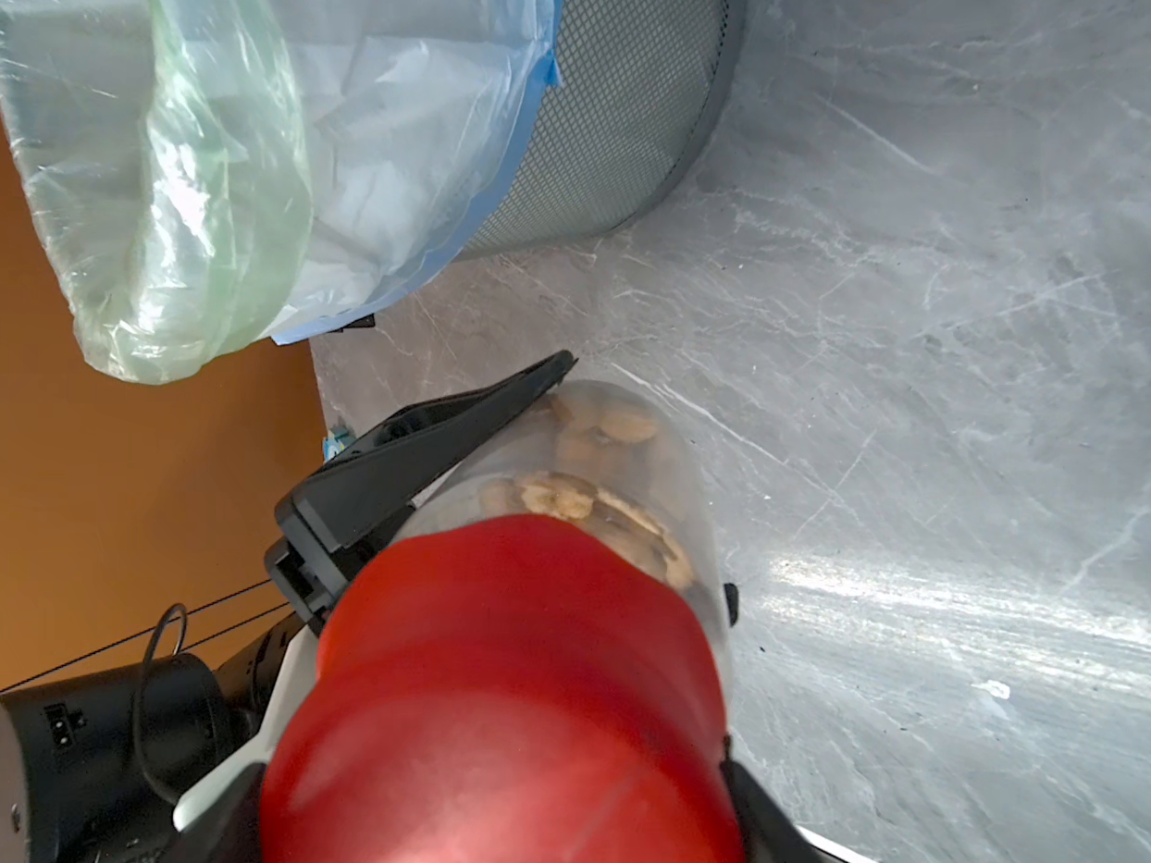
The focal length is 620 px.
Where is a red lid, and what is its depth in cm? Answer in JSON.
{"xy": [496, 815], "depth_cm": 7.5}
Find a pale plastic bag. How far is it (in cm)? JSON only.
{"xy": [267, 71], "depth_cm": 14.5}
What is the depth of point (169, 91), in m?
0.139
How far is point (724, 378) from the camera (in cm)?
36.1
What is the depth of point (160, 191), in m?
0.155
